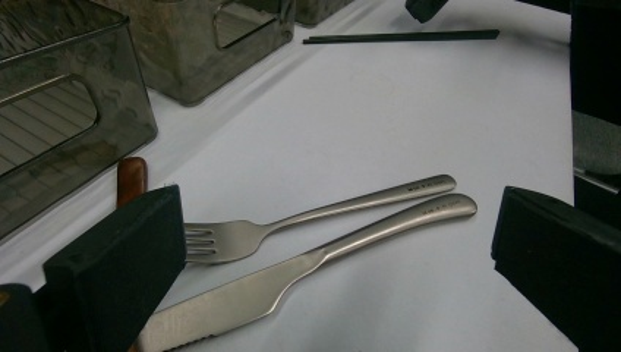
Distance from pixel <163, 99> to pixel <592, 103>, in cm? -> My estimate is 136.3 centimetres.
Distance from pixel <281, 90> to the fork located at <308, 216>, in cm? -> My estimate is 12.9 centimetres.
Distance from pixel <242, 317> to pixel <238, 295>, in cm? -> My estimate is 1.1 centimetres.
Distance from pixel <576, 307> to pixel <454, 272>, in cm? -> My estimate is 11.0 centimetres.
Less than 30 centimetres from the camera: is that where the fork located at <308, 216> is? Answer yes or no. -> yes
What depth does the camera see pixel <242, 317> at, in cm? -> It's 14.3 centimetres away.
